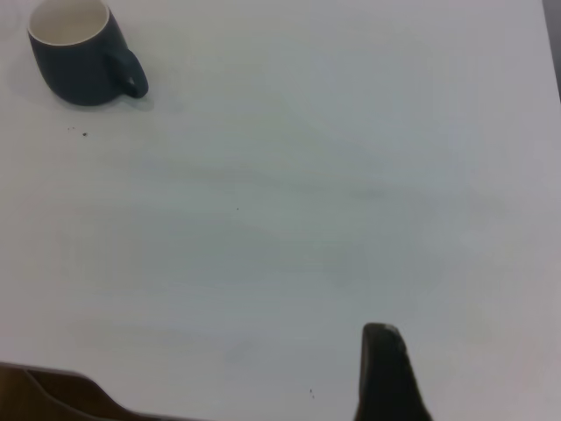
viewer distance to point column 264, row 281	19.3in.
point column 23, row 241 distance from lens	19.9in.
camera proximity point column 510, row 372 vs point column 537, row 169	Point column 510, row 372.
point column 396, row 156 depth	22.0in.
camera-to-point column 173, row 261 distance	19.6in.
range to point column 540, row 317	18.7in.
